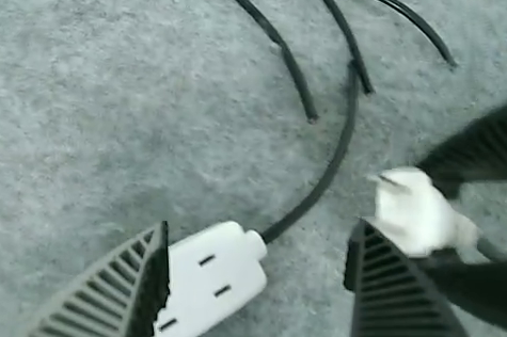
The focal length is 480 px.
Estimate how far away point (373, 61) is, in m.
0.21
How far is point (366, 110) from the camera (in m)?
0.21
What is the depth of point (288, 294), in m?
0.18
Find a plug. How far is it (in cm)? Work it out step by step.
Location: (217, 274)
Edges: (173, 245), (222, 320)
Apparent span = √((222 - 173)² + (320 - 245)²) = 90 px
True span ≈ 3.0 cm
Distance = focal length · true span / apparent span = 480 · 3.0 / 90 = 16.0 cm
